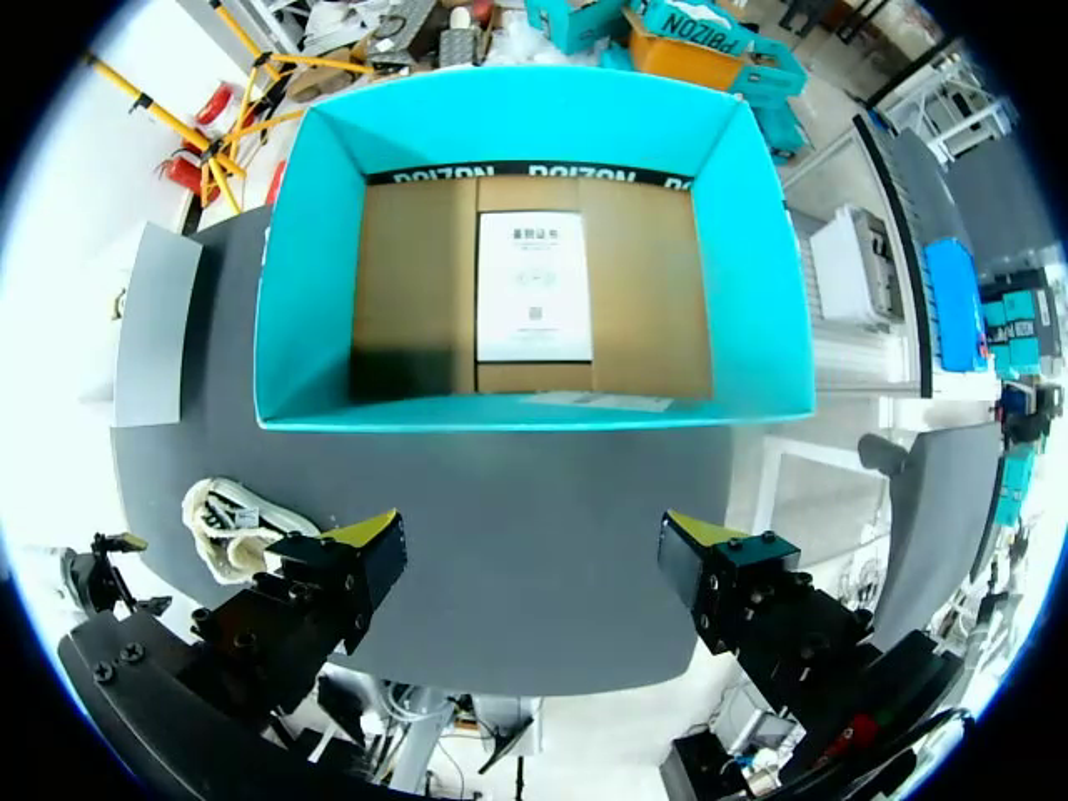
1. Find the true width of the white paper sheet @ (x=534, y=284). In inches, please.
4.5 in, roughly.
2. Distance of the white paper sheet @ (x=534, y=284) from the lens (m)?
Its depth is about 0.349 m.
